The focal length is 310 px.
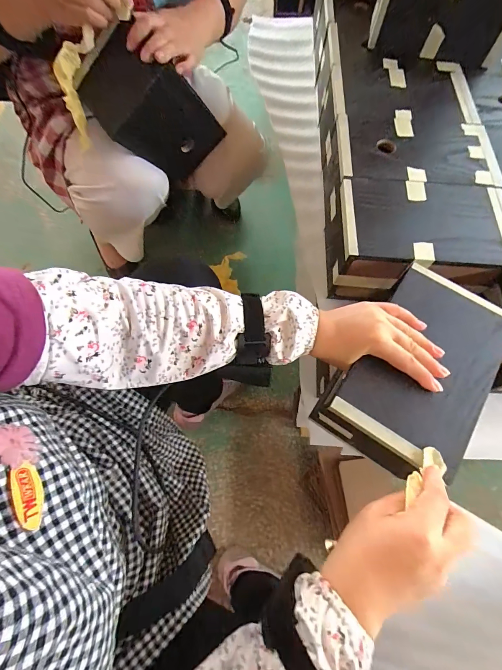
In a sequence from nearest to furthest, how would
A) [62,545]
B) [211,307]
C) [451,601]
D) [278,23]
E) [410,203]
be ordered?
[62,545] < [211,307] < [410,203] < [451,601] < [278,23]

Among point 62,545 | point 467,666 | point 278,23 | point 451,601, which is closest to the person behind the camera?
point 62,545

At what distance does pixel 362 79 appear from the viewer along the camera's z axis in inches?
22.47

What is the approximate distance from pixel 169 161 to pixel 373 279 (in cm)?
48.5

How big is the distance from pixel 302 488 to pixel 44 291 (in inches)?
27.12

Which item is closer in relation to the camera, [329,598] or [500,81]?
[329,598]

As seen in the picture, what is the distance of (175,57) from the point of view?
45.2cm

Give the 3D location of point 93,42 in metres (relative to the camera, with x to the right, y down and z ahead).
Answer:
(-0.221, -0.408, 0.440)

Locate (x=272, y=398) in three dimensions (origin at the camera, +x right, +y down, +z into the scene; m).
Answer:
(0.055, 0.164, 0.792)

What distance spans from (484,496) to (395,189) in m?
0.752

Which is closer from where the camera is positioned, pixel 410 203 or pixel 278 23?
pixel 410 203

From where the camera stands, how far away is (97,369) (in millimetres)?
278

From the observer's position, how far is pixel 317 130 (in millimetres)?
658

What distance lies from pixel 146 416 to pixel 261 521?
1.483 ft

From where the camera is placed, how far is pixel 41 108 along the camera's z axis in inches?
23.01

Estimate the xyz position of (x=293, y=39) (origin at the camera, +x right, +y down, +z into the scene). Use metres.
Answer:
(0.108, -0.751, 0.807)

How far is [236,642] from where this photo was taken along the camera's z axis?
256 millimetres

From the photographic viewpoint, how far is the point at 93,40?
0.441 metres

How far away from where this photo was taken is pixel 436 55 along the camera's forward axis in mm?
564

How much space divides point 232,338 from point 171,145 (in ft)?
1.583

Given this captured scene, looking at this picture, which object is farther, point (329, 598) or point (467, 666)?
point (467, 666)

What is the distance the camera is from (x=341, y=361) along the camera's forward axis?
13.34 inches

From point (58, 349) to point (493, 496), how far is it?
96.5 cm
